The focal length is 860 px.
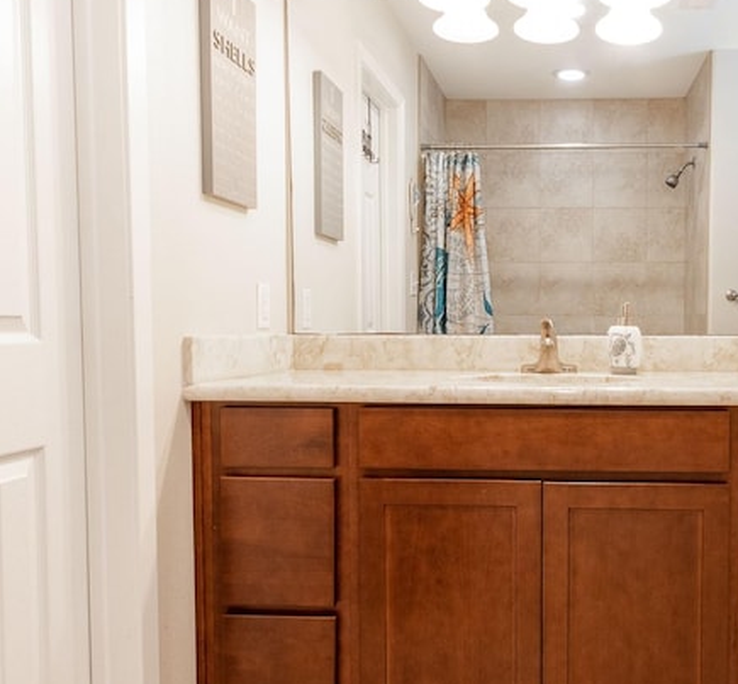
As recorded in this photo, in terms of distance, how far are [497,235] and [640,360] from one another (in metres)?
0.53

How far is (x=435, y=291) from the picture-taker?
2.47 m

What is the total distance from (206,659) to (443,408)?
76cm

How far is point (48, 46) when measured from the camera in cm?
150

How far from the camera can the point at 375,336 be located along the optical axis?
250 centimetres

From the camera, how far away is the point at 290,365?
98.7 inches

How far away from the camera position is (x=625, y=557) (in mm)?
1800

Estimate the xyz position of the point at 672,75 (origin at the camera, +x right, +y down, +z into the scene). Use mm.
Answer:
(840, -737, 2333)

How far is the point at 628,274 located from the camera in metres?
2.37

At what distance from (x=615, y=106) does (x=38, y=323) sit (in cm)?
166

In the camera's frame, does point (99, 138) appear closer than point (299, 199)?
Yes

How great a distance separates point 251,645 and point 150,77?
1.21 m

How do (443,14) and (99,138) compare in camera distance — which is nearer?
(99,138)

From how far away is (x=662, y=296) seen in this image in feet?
7.75

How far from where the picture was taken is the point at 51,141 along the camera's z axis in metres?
1.51

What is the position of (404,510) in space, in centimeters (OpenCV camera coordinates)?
(8, 37, 186)

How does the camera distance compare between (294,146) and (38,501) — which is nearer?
(38,501)

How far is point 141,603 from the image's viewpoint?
162cm

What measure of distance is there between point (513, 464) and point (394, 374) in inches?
23.9

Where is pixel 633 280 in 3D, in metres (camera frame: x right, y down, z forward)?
(0.74, -0.17, 2.37)

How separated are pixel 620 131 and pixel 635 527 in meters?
1.14

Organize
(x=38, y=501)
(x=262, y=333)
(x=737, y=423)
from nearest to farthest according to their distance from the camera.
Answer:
(x=38, y=501) → (x=737, y=423) → (x=262, y=333)

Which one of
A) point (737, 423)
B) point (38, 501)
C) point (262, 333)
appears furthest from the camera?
point (262, 333)
